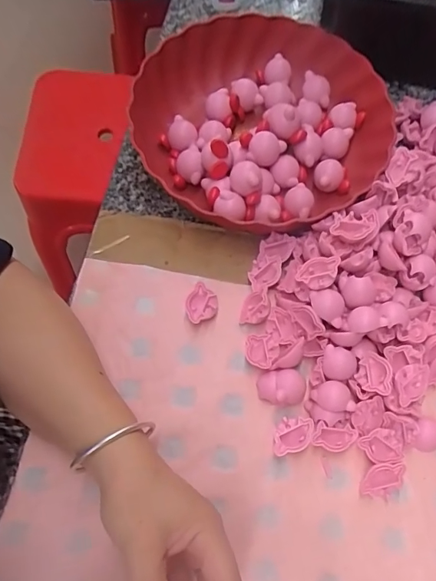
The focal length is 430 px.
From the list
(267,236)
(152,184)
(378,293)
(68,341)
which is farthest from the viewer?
(152,184)

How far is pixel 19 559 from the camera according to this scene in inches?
11.46

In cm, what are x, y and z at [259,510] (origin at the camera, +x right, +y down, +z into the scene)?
(3.2, 17.1, 31.0)

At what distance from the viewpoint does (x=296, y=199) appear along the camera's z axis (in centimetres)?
42.5

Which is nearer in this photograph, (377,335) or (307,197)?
(377,335)

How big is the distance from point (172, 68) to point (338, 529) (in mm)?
460

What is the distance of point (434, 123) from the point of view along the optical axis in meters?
0.463

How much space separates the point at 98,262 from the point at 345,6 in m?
0.348

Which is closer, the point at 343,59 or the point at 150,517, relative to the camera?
the point at 150,517

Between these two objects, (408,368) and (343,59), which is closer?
(408,368)

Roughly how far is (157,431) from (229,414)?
6.0 centimetres

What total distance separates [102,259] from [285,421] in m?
0.219

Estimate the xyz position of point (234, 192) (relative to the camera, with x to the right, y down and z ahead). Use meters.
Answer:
(0.016, -0.083, 0.409)

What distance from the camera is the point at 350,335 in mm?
340

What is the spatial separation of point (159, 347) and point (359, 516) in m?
0.214

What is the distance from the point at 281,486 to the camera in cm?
31.8

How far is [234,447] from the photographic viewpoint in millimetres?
332

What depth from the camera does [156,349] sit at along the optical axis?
14.60 inches

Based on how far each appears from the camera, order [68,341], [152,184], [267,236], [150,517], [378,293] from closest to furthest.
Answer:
[150,517] → [68,341] → [378,293] → [267,236] → [152,184]

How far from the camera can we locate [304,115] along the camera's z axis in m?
0.469

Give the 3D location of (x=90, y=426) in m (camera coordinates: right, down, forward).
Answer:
(-0.084, 0.091, 0.279)

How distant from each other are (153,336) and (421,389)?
22.7 cm

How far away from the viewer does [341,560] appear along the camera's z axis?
293 mm
